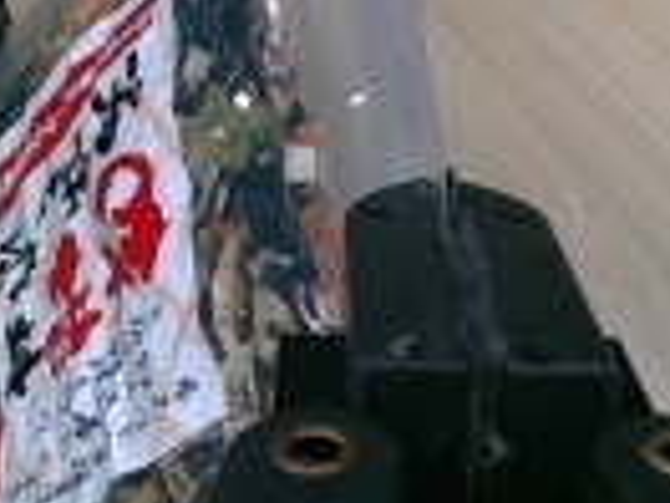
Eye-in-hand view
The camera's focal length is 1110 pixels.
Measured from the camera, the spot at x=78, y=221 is 21.5 centimeters away.
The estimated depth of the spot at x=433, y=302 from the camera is 8.8 centimeters.
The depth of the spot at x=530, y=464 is 7.9 centimeters.
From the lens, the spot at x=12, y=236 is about 23.7 centimeters away.
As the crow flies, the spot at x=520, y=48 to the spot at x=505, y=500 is 29.2 centimeters.
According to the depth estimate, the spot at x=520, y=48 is 35.5 centimeters from the camera.
